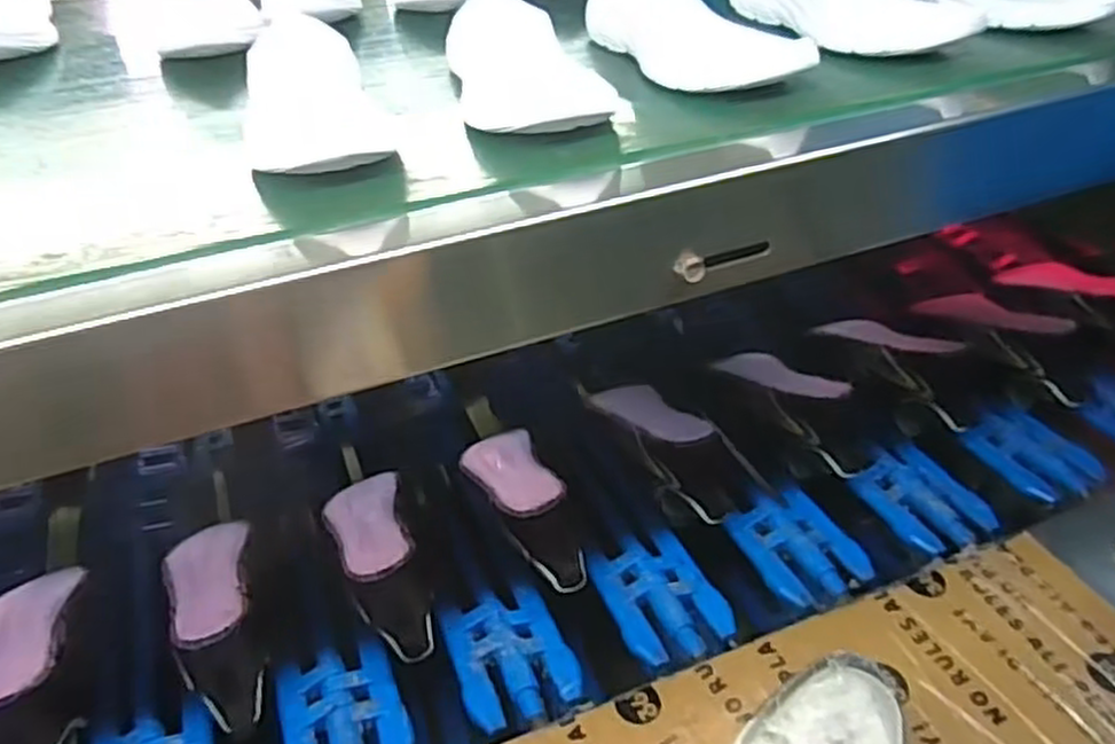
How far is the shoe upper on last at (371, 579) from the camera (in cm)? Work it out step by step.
Edge pixels: (358, 481), (407, 664)
Physical size ~ 16.2 cm
Size in pixels = sqrt((407 - 358)**2 + (664 - 481)**2) = 189 px
Focal length ~ 840 px
Depth = focal length * physical size / size in pixels = 840 * 16.2 / 189 = 72.0 cm
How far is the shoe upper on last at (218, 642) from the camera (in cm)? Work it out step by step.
Edge pixels: (214, 524), (236, 738)
Physical size ~ 17.4 cm
Size in pixels = sqrt((236 - 214)**2 + (738 - 524)**2) = 215 px
Depth = focal length * physical size / size in pixels = 840 * 17.4 / 215 = 68.0 cm
